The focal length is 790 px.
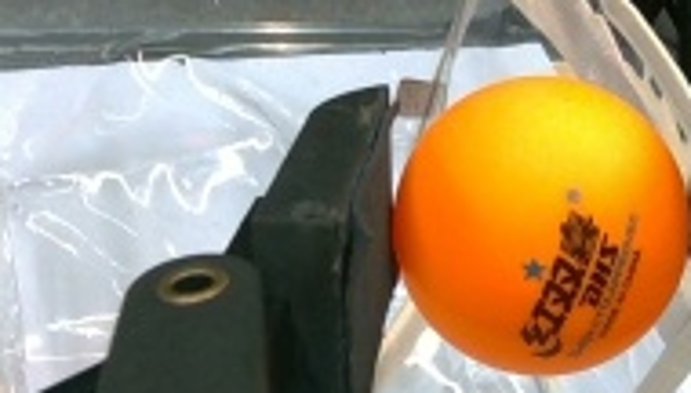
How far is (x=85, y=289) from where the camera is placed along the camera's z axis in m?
0.381

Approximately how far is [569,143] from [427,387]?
12.48 inches

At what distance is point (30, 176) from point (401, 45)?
22.6 centimetres

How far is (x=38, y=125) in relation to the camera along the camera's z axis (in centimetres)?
42.7

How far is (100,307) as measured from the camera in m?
0.377

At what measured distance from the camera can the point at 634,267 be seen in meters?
0.076

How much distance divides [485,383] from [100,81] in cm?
25.5

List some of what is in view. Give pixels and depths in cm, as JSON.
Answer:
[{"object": "orange ball", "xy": [543, 223], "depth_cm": 7.5}]

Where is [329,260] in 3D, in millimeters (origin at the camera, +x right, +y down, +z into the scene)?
(-1, 5, 72)

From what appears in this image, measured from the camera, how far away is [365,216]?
0.081 m

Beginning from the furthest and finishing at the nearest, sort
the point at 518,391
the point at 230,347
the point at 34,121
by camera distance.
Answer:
the point at 34,121
the point at 518,391
the point at 230,347

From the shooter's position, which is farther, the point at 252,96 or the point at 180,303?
the point at 252,96

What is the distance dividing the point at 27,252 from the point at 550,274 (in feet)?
1.151

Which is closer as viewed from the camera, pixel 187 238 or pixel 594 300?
pixel 594 300

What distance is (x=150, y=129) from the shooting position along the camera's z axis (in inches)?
16.85

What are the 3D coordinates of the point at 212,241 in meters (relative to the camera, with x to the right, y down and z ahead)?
(-0.062, 0.021, 0.405)

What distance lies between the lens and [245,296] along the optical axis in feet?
0.227

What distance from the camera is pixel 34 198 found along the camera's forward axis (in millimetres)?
403
